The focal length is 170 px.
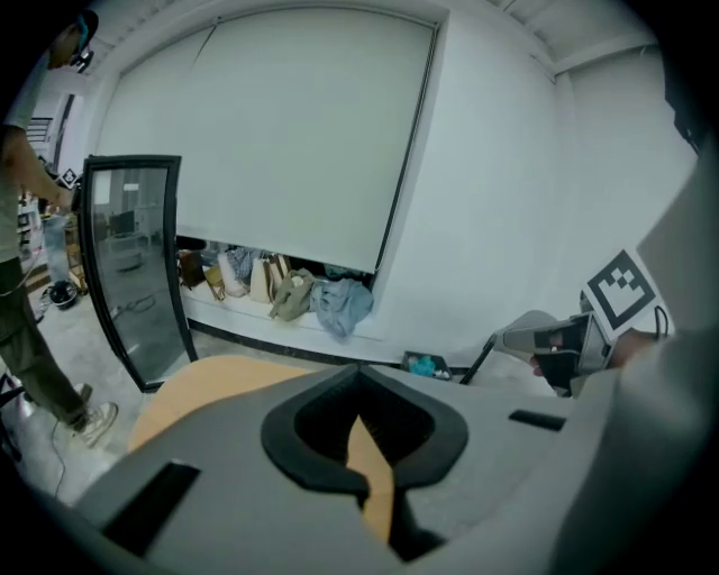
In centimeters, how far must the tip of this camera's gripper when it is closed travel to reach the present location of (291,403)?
6.1

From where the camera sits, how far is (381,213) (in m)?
0.920

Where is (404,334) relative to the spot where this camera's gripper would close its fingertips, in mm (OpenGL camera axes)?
(276, -258, -879)

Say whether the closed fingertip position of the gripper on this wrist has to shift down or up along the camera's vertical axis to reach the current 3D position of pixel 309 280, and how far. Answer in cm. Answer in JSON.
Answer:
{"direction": "up", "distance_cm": 6.9}

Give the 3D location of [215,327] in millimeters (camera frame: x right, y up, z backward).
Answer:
(-944, -294, -910)

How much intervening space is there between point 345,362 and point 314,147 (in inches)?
51.15

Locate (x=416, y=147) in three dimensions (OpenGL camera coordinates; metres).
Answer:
(0.303, 0.709, -0.726)

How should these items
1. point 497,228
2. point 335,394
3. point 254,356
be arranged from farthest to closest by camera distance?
point 254,356, point 497,228, point 335,394

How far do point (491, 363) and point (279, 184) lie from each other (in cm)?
186.1

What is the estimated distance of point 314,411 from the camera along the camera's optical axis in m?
0.064

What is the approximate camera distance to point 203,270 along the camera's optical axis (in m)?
0.861

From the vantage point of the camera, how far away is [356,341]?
98.8cm

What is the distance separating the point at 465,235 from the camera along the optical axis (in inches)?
31.39

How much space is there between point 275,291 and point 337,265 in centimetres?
38.4

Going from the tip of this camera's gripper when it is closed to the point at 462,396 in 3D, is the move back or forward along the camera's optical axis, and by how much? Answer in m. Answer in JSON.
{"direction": "back", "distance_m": 0.048}

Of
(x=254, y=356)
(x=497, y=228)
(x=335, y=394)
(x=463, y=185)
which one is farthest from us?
(x=254, y=356)

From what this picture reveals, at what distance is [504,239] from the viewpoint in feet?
2.651

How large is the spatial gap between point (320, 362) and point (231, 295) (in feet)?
2.220

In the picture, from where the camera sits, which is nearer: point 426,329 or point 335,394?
point 335,394

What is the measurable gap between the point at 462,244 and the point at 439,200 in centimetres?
26.5

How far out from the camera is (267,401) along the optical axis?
60 millimetres

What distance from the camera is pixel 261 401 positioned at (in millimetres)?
60

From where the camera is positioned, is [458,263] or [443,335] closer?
[458,263]

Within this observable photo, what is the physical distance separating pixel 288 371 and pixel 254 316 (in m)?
0.570

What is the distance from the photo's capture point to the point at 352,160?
806 mm

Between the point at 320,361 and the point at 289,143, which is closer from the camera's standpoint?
the point at 289,143

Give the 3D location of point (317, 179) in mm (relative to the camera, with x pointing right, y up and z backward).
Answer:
(-222, 566, -829)
